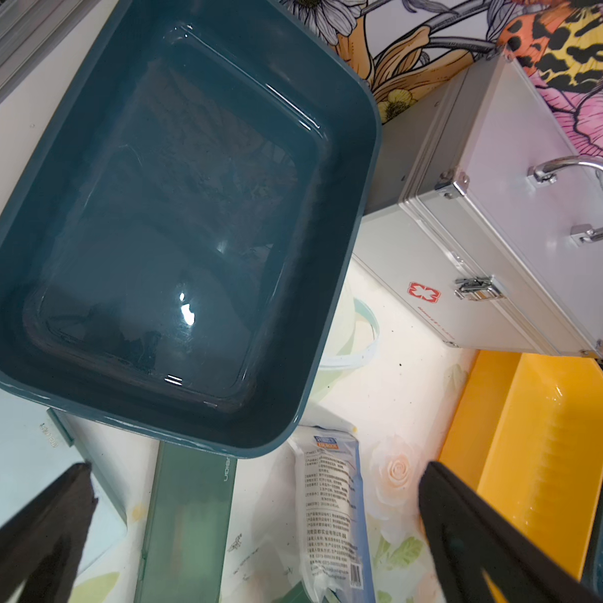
gripper aim correction toward the case at pixel [490, 235] = 0.187 metres right; 0.002 metres up
the blue bin at pixel [155, 283] offset from fingertips along pointing direction = 0.215 metres
the case at pixel [490, 235] distance along gripper axis = 0.203 metres
the blue bin at pixel [155, 283] left-right offset from the jaws = 0.095 metres left
